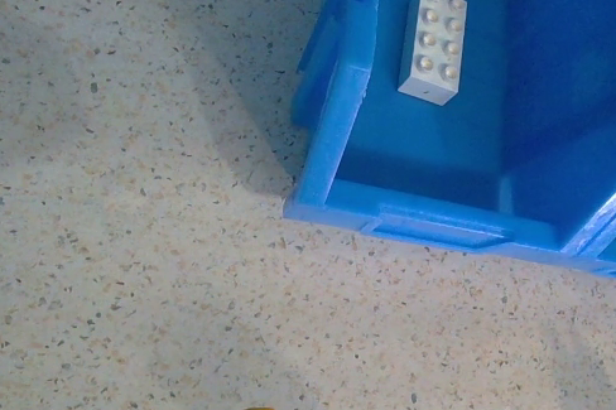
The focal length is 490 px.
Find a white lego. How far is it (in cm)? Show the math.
Pixel: (437, 14)
Edges: (405, 41), (462, 49)
Span in pixels = sqrt((462 - 405)**2 + (49 - 41)**2) = 58 px
Real span ~ 3.4 cm
Depth = focal length * real span / span in pixels = 490 * 3.4 / 58 = 28.7 cm
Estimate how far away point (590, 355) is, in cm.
32.5
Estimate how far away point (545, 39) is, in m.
0.301
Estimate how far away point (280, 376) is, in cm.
25.4
